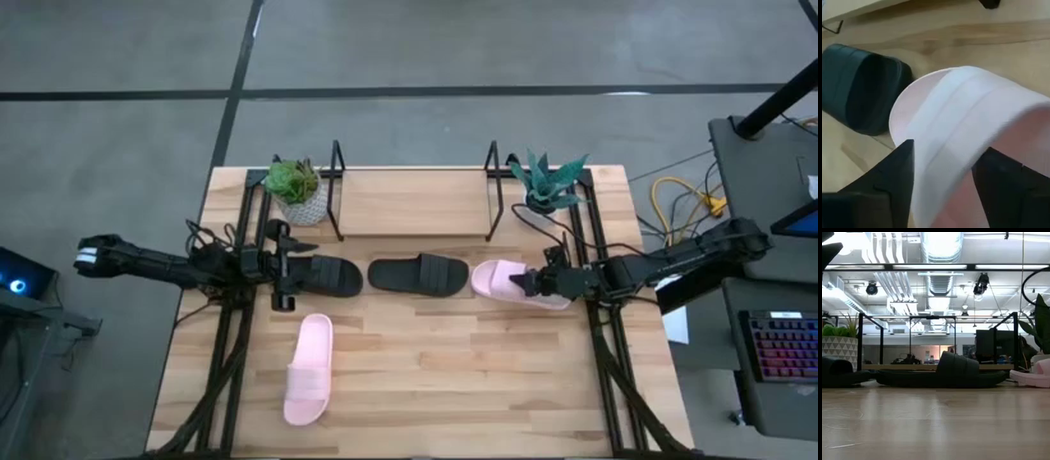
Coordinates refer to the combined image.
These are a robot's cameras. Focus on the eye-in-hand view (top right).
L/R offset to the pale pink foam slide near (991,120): 17 mm to the right.
